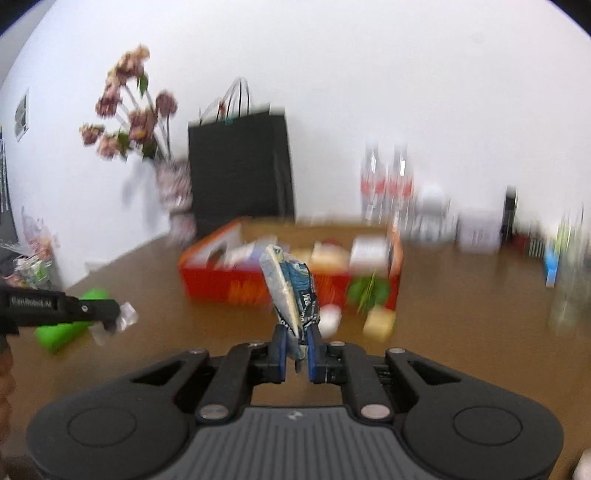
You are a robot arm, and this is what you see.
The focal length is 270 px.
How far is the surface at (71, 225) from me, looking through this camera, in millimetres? 1150
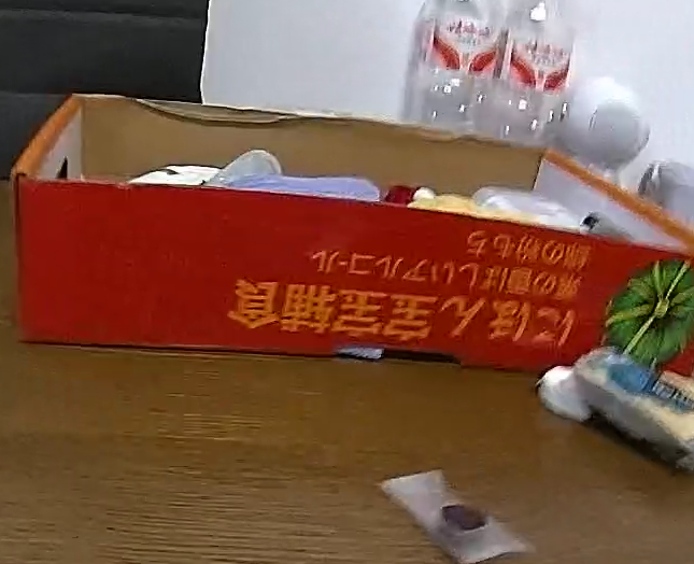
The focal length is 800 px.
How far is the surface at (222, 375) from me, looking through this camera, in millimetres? 311
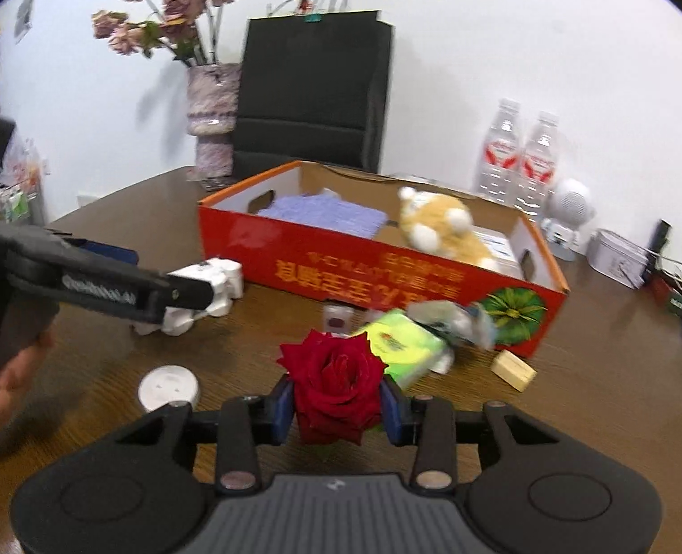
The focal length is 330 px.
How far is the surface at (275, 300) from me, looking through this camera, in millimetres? 294
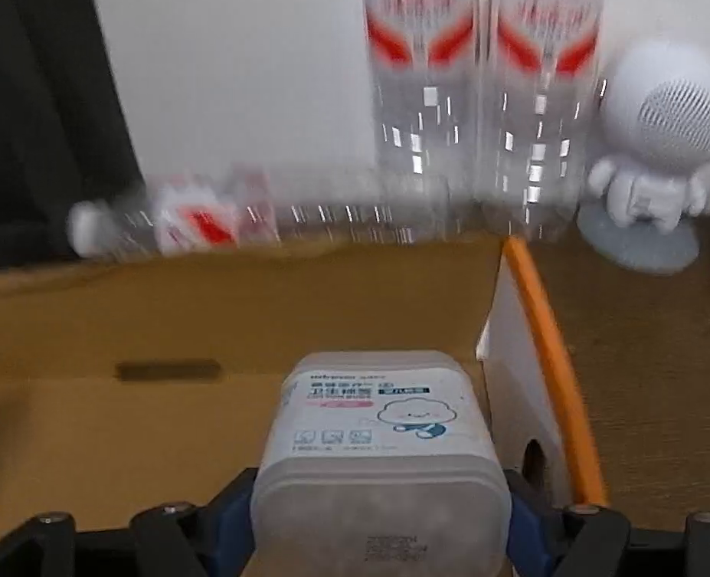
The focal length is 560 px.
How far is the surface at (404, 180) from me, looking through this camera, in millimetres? 328
